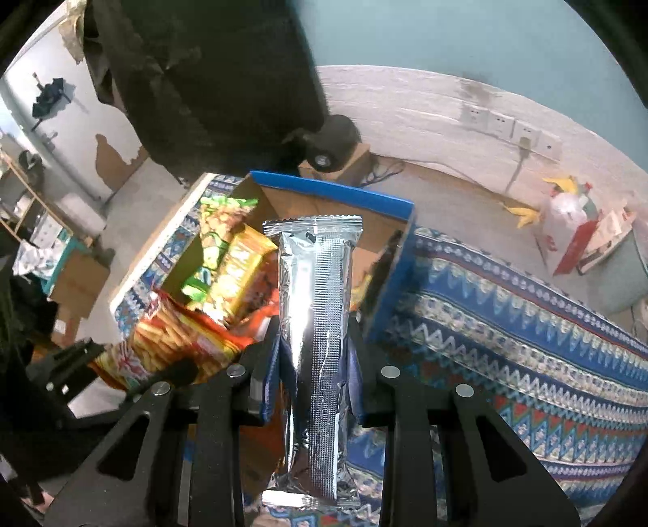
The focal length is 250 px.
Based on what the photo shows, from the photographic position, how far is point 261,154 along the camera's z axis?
2.392ft

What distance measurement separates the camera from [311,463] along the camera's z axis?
8.2 centimetres

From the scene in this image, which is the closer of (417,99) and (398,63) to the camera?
(398,63)

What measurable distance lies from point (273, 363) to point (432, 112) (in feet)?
2.727

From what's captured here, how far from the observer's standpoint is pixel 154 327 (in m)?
0.127

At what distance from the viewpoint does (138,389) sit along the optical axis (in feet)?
0.344

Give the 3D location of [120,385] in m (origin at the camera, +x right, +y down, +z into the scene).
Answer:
(-0.123, 0.078, 0.108)

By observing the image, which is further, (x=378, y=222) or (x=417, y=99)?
(x=417, y=99)

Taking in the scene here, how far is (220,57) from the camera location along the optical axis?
1.440 feet

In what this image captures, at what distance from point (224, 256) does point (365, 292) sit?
145mm

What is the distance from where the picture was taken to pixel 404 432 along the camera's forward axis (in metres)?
0.051

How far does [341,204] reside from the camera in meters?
0.275

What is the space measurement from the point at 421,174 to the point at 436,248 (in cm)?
69.4

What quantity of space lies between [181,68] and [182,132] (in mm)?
198

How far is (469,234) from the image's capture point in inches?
27.21

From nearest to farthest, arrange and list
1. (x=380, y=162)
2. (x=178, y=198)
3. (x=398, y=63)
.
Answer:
(x=398, y=63)
(x=380, y=162)
(x=178, y=198)

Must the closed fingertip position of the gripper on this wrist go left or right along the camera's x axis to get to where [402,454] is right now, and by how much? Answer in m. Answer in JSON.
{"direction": "right", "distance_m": 0.020}

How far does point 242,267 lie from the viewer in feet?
0.733

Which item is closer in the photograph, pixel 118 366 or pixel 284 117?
pixel 118 366

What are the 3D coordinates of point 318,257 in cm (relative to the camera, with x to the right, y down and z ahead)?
(0.2, -0.2, 11.0)

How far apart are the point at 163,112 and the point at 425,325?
0.737 metres

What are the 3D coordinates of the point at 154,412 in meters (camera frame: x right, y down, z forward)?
(-0.047, 0.044, 0.053)

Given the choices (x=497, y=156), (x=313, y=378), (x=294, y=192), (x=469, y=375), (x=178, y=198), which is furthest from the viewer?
(x=178, y=198)

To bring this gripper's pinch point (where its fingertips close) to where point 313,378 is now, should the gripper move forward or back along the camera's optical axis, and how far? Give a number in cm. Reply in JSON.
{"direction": "back", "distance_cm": 3.6}

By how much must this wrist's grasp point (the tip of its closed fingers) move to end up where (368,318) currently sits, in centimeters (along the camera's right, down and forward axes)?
(3.7, 0.3, 4.1)

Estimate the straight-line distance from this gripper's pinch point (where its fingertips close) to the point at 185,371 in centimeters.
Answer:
8.6

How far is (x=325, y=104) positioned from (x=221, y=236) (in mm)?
825
